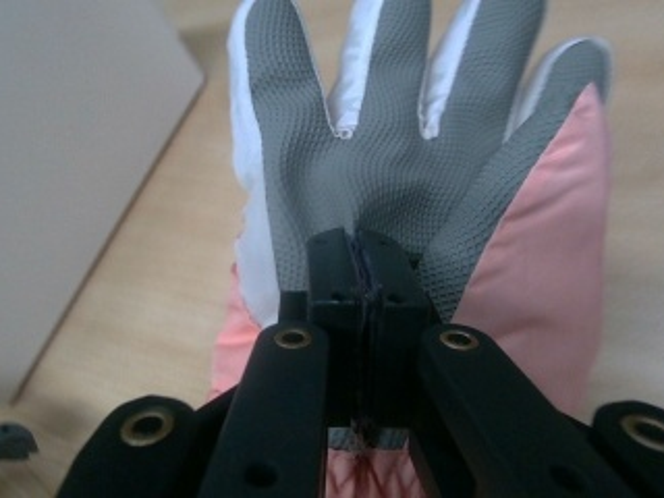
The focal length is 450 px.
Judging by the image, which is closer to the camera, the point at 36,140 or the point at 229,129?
the point at 36,140

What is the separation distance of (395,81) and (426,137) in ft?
0.069

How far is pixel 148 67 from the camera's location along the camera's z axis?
1.036 ft

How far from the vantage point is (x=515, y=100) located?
149 millimetres

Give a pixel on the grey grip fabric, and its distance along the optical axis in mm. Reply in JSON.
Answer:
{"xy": [364, 177], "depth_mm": 132}

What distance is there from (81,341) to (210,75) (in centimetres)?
23.7

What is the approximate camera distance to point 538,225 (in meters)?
0.113

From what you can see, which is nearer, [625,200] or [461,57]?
[461,57]

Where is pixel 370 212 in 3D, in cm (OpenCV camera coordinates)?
(1.1, -1.0, 12.9)

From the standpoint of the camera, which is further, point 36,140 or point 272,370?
point 36,140

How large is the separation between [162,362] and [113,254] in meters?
0.101

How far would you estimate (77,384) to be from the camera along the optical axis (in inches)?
9.91

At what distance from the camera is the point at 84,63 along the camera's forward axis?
27.2cm

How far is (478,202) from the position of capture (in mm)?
116

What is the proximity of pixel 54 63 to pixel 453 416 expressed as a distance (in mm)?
296

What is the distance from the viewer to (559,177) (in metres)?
0.113

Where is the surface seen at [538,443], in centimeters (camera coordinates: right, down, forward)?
(2.3, 2.2, 5.3)

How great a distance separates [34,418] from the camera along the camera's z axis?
0.248m
